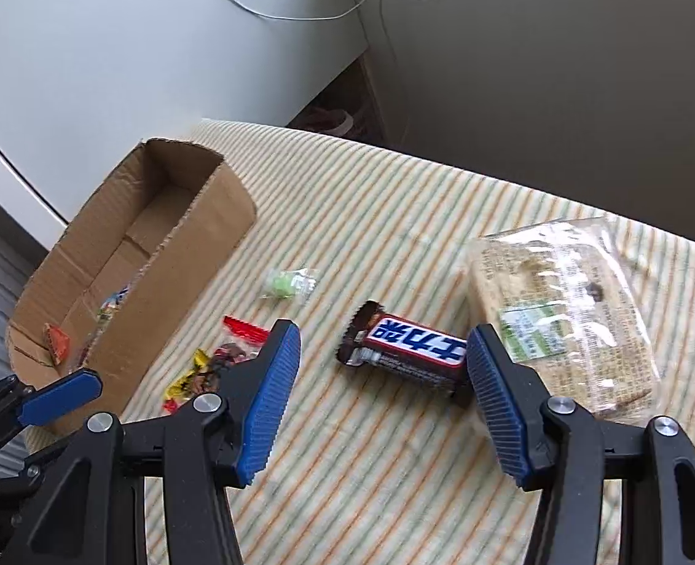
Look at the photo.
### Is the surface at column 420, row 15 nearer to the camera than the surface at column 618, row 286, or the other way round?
the surface at column 618, row 286

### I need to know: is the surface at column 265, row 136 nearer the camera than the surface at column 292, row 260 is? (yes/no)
no

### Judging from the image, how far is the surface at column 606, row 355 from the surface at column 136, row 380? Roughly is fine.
about 12 inches

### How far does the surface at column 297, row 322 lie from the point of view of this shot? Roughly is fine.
about 10 inches

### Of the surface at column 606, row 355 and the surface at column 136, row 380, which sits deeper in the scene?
the surface at column 136, row 380

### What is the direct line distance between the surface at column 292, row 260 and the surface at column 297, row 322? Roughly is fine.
about 2 inches

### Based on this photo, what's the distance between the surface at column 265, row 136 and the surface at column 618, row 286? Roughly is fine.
about 14 inches

